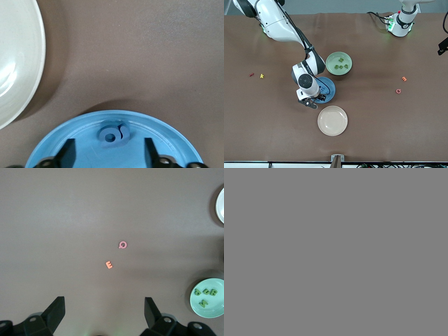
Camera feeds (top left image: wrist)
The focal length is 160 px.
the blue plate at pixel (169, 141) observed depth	0.173 metres
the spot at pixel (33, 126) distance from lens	0.190 metres
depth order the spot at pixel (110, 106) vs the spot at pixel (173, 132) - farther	the spot at pixel (110, 106)
